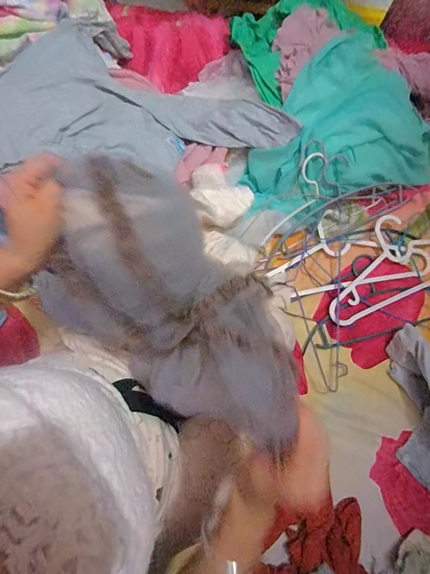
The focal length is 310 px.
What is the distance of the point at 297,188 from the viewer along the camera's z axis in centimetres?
61.9

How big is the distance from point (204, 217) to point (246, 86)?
0.42 m

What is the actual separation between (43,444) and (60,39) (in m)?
0.74

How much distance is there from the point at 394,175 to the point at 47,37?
0.77 m

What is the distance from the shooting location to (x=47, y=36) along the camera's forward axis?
62.2 centimetres

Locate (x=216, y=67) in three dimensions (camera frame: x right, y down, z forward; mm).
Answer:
(4, -526, 735)

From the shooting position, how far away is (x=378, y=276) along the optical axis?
0.65 m

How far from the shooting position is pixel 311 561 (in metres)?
0.54

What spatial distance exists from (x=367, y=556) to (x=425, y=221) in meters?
0.67

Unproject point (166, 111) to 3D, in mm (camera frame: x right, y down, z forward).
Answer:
(-98, -351, 616)

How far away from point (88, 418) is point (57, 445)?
0.181 ft

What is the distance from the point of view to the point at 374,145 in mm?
615

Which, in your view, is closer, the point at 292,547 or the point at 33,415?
the point at 33,415

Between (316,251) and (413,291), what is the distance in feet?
0.71

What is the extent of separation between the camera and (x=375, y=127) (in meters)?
0.61

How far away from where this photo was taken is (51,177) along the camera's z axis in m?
0.30

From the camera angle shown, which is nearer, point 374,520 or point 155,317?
point 155,317

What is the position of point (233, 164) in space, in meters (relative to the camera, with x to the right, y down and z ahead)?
(0.040, -0.261, 0.657)

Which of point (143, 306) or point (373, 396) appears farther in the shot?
point (373, 396)

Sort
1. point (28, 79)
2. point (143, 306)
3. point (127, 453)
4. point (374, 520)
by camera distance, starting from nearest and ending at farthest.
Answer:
point (127, 453) < point (143, 306) < point (28, 79) < point (374, 520)

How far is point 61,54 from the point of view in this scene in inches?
22.53

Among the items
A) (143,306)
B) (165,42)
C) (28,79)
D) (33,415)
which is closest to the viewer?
(33,415)

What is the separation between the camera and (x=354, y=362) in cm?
62.8
